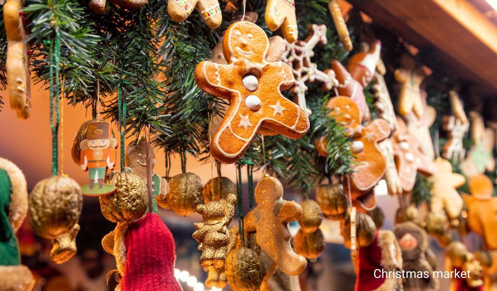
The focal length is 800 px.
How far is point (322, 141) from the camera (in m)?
0.66
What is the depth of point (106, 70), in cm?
52.3
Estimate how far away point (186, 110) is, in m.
0.56
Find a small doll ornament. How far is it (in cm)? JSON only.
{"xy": [249, 92], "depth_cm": 53.9}
